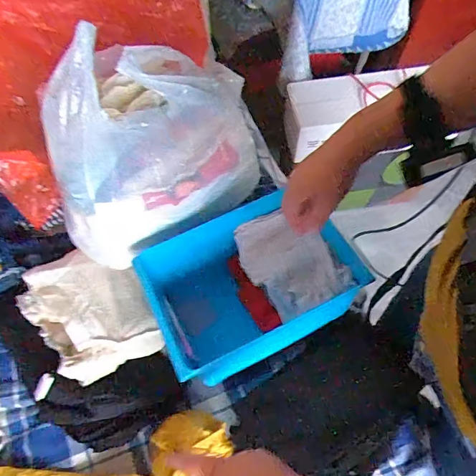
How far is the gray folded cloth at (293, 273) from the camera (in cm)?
59.9
